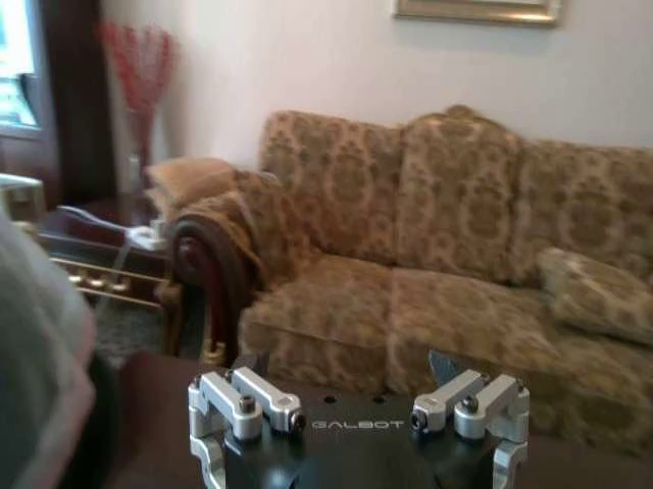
Prompt: Give me the range from the camera to the spot at pixel x=160, y=149. I need it in meters. Leave out the unit.
Response: 2.22

Prompt: When you look at this picture and think about how far things are from the camera, which would you say is nearer, the spot at pixel x=407, y=289 or the sofa at pixel x=429, y=235?
Response: spot at pixel x=407, y=289

Prompt: The sofa at pixel x=429, y=235 is how far from the spot at pixel x=618, y=413? I need it in meters. Leave out the unit.
Response: 0.87

